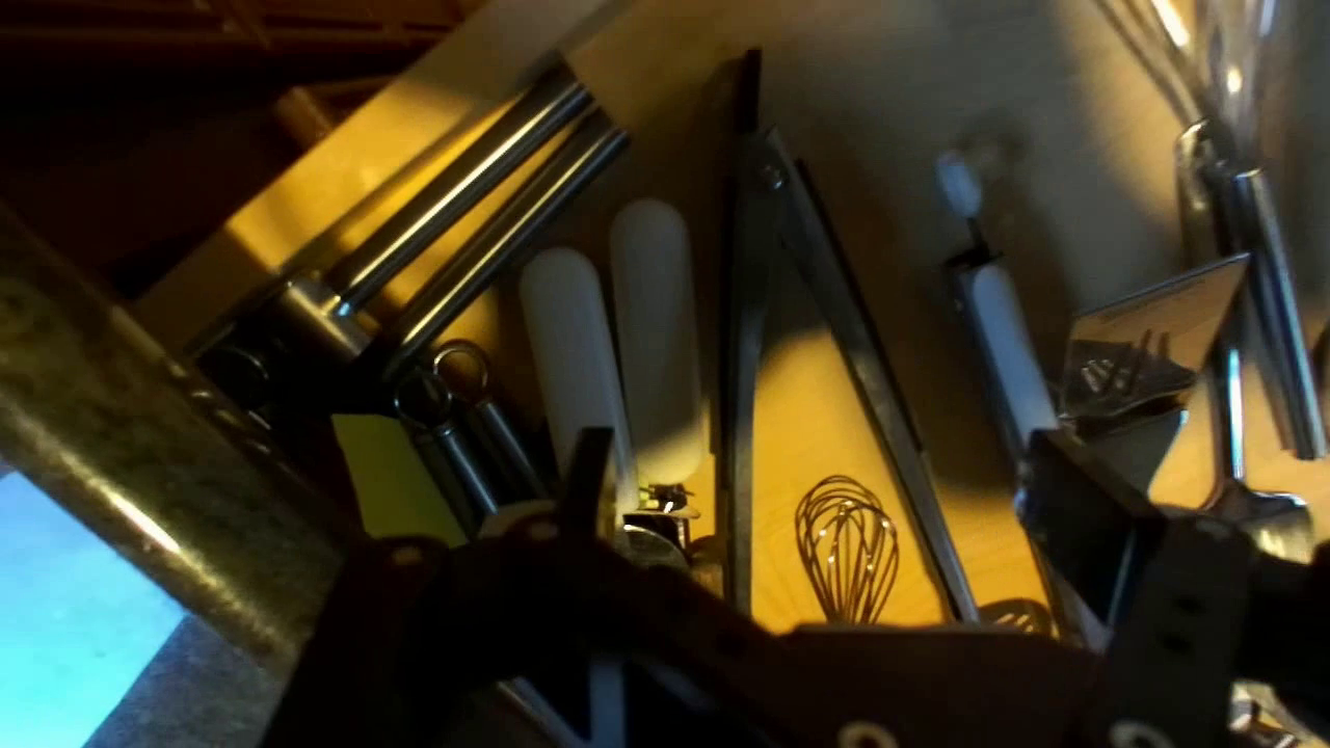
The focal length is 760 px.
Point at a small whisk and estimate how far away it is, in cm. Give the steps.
Location: (847, 545)
Edge pixels: (799, 556), (898, 544)
Size in pixels = √((898 − 799)² + (556 − 544)²) = 100 px
Physical size ≈ 4.2 cm
Distance from the camera = focal length × physical size ÷ size in pixels = 760 × 4.2 ÷ 100 = 31.9 cm
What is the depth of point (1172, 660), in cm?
8.2
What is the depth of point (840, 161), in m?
0.264
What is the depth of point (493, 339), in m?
0.287
